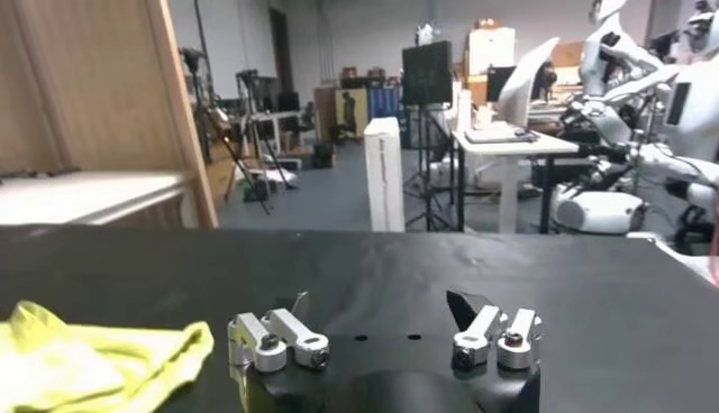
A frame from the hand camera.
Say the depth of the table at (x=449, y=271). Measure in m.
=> 0.471
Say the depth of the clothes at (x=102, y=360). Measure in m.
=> 0.318
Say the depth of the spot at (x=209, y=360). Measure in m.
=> 0.338
